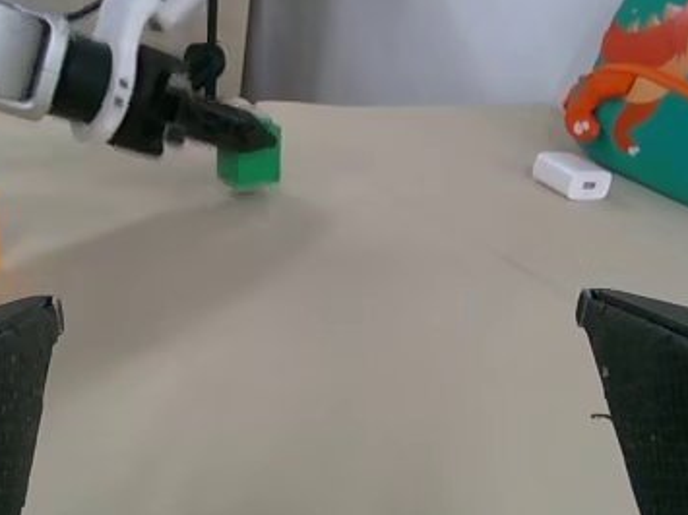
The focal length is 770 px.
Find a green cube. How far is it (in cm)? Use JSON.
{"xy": [243, 171], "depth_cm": 48.9}
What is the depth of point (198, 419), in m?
0.29
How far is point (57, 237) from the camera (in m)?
0.42
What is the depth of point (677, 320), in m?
0.08
